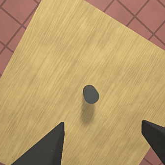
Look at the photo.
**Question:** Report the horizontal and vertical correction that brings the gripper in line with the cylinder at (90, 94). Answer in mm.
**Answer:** Left by 1 mm, then up by 7 mm

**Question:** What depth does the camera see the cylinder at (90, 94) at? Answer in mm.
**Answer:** 267 mm

